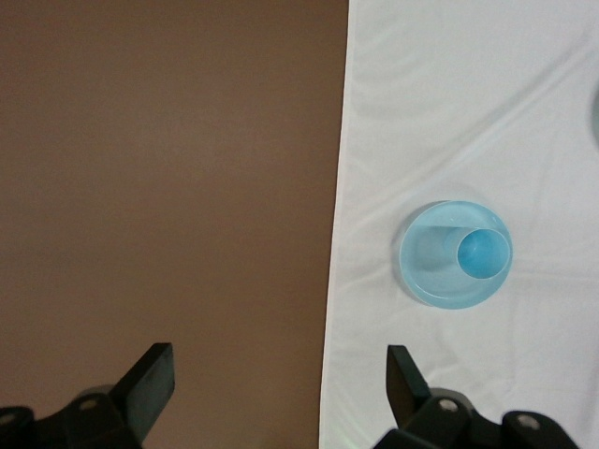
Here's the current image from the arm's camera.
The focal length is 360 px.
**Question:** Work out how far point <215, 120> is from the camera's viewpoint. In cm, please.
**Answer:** 59.6 centimeters

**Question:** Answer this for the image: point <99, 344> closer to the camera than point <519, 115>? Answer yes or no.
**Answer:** no

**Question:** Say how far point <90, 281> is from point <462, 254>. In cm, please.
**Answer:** 64.6 centimeters

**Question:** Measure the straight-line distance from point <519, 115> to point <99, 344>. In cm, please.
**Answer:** 83.1 centimeters

